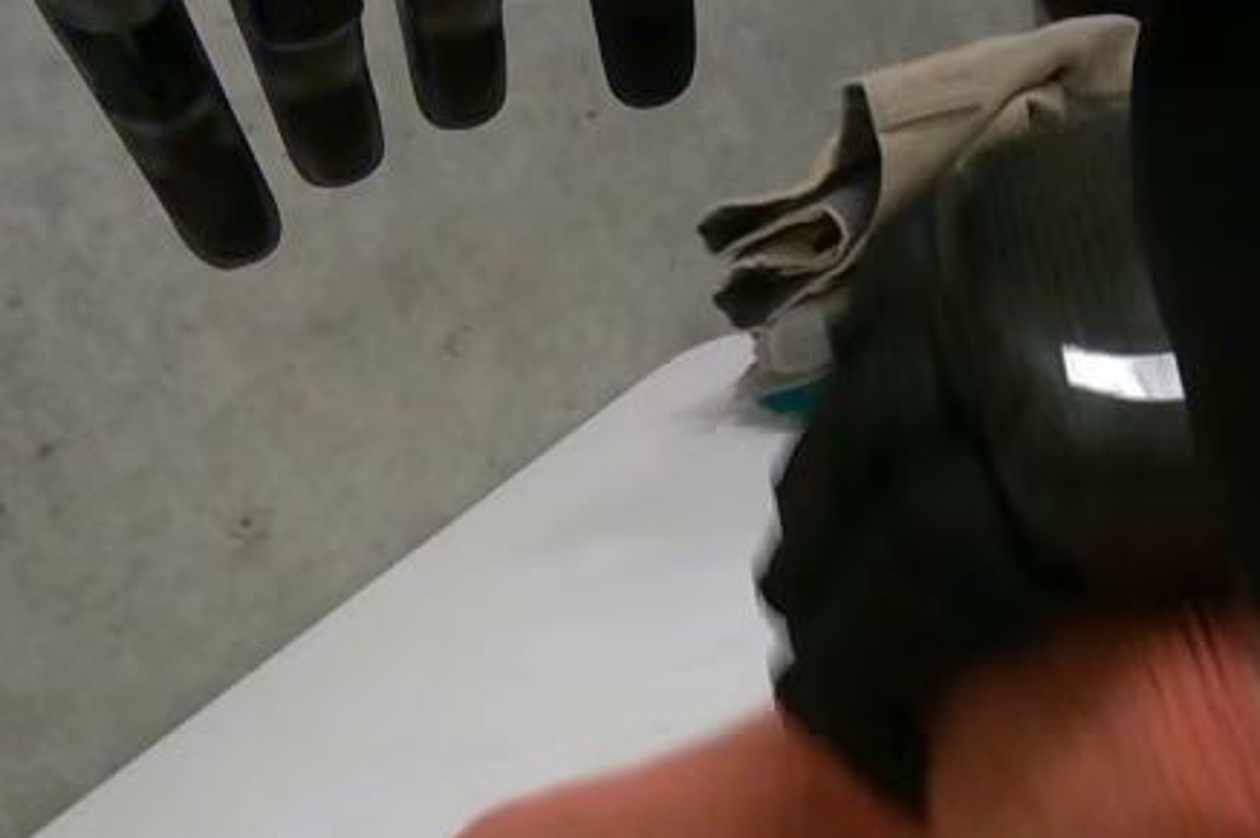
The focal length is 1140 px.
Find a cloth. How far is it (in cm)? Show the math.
Location: (790, 244)
Endpoints: (731, 322), (1061, 23)
Span in the image = √((1061 - 731)² + (322 - 23)²) = 445 px
True span ≈ 23.0 cm
Distance = focal length · true span / span in the image = 1140 · 23.0 / 445 = 58.9 cm
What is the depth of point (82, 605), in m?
0.610
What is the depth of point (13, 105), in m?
0.597
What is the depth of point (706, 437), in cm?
72.8
